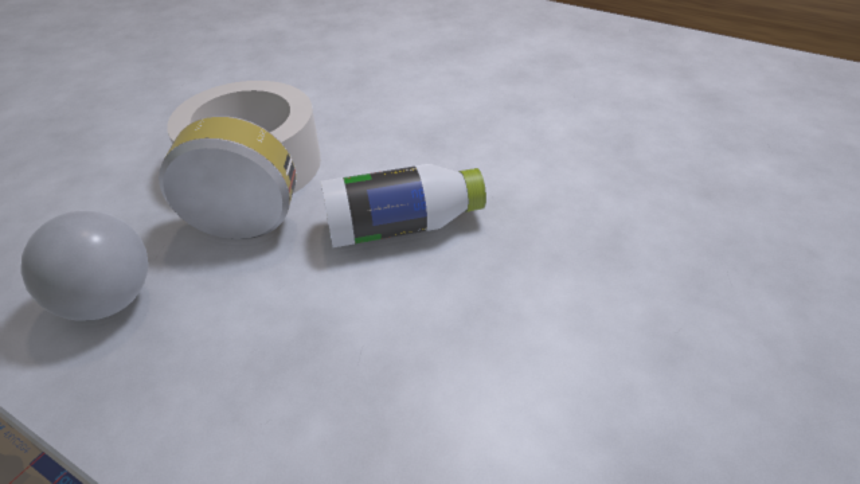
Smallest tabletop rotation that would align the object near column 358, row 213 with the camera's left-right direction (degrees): 14
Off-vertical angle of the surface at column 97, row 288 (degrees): 12
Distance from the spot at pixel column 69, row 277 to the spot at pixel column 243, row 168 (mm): 116
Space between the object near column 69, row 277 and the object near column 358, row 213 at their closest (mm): 114
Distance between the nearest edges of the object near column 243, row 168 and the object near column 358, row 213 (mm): 18
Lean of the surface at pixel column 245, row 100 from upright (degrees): 0
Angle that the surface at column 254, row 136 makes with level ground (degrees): 35
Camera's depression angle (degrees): 43
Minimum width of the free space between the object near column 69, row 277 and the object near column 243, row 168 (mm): 30
